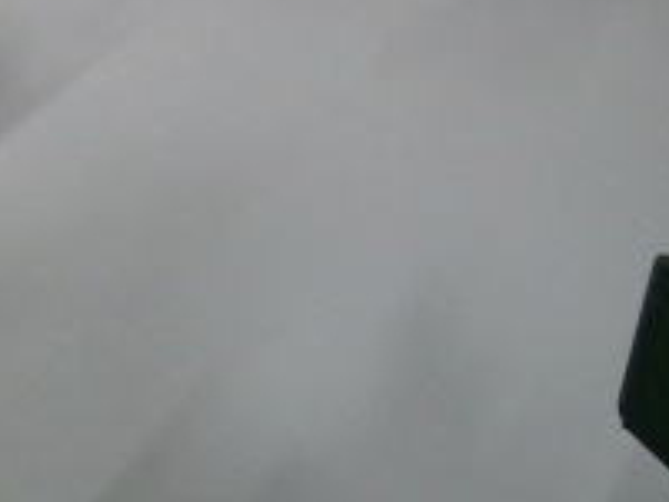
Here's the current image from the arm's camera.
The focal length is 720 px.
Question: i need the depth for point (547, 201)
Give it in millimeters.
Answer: 178 millimeters

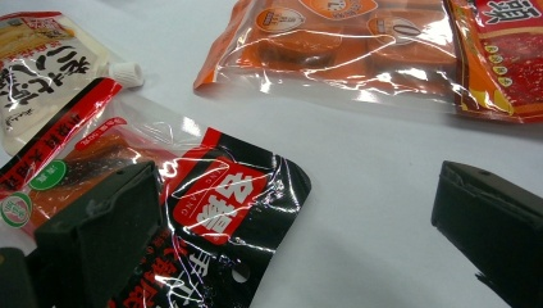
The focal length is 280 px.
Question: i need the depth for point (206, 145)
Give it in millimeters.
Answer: 154 millimeters

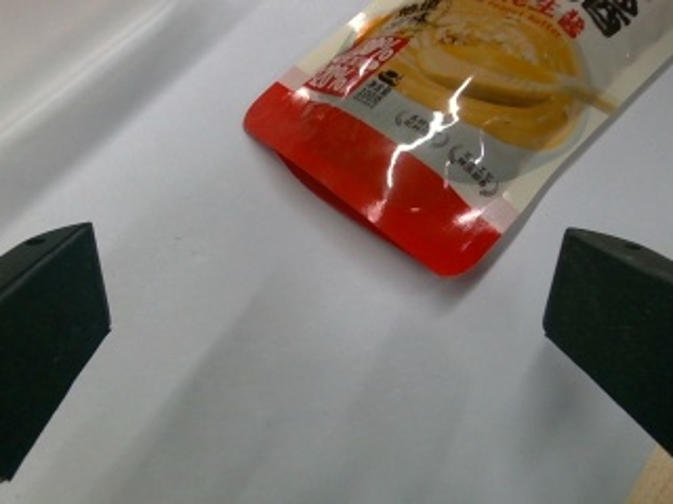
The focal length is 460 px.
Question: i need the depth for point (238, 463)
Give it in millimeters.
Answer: 110 millimeters

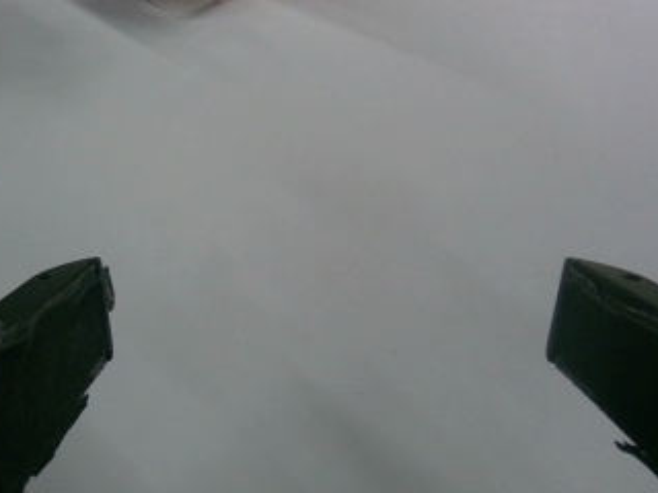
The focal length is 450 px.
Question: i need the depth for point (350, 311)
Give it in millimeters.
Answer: 183 millimeters

